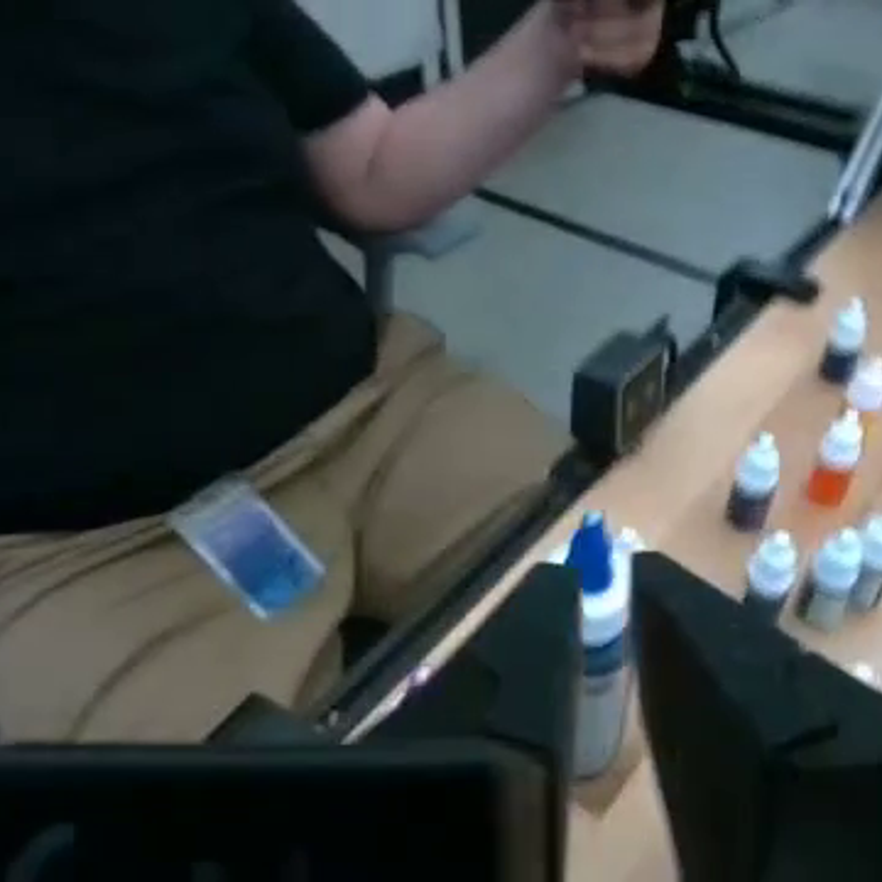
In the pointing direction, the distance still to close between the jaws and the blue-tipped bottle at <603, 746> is 12.0 centimetres.
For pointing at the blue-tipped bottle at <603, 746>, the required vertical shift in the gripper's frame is down.
